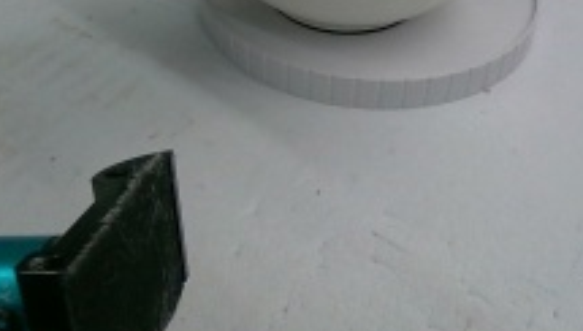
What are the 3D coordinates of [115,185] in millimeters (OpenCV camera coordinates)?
(-28, 3, 97)

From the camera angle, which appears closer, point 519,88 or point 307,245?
point 307,245

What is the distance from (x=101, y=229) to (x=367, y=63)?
18.6 cm

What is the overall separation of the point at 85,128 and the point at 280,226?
0.093 metres

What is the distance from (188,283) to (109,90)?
0.349 feet

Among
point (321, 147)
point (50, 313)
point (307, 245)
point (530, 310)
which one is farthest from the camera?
point (321, 147)

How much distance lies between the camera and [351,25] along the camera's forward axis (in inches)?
9.97

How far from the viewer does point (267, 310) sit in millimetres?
184

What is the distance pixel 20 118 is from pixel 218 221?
10.0cm

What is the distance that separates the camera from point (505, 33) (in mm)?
268

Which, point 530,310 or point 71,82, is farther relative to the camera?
point 71,82

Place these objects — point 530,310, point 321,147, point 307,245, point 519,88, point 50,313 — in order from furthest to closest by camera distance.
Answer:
1. point 519,88
2. point 321,147
3. point 307,245
4. point 530,310
5. point 50,313

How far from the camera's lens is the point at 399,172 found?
0.739ft

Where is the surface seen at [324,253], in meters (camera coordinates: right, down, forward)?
(0.011, 0.030, 0.199)

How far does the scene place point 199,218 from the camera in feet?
0.692

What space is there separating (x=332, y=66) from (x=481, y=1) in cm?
9.2

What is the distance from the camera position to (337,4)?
0.238 meters

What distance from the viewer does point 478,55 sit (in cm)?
25.7

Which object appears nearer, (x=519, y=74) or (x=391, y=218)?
(x=391, y=218)

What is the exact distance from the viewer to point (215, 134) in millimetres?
241

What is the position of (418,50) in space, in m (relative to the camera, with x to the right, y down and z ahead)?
(0.056, -0.050, 0.258)

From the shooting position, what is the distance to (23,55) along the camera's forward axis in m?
0.278

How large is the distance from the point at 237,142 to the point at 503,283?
11.4 cm
